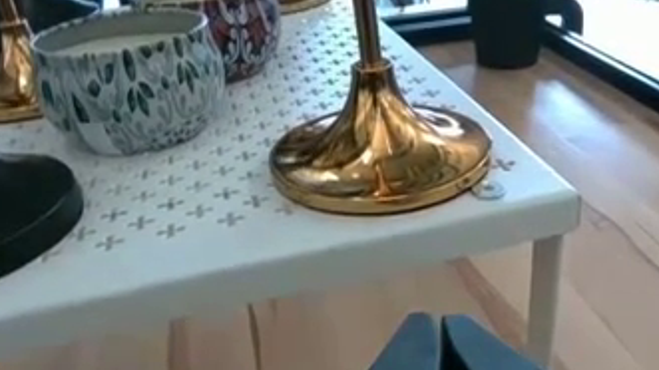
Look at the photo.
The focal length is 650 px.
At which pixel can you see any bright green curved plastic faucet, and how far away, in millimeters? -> This photo doesn't show any bright green curved plastic faucet.
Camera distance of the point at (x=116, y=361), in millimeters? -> The camera sees the point at (x=116, y=361) at a depth of 337 mm.
